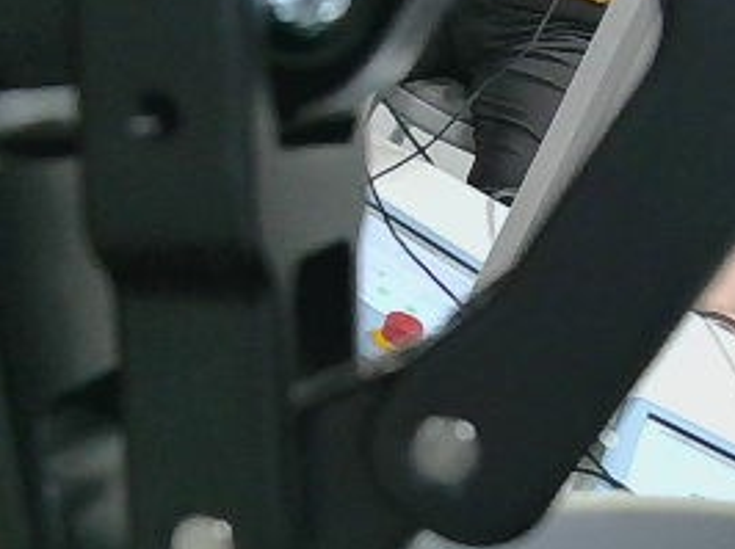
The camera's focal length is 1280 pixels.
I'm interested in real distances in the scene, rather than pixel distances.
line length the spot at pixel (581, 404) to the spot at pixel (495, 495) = 0.4 in
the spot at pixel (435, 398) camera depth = 3.8 in
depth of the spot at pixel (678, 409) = 42.0 in
